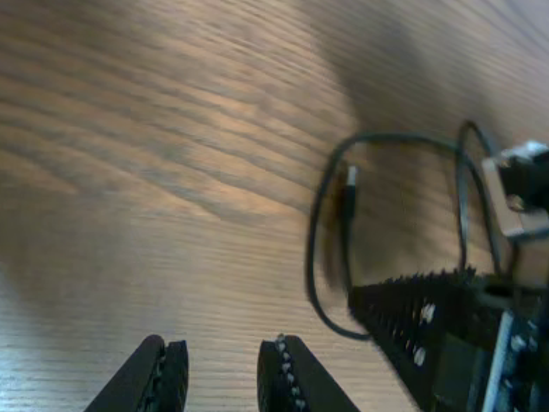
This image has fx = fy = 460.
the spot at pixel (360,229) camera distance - 30.7 centimeters
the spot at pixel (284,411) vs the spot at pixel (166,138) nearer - The spot at pixel (284,411)
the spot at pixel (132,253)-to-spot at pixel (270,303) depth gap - 4.3 centimeters
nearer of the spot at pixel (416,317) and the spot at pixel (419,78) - The spot at pixel (416,317)
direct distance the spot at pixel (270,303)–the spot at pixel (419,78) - 19.9 centimeters
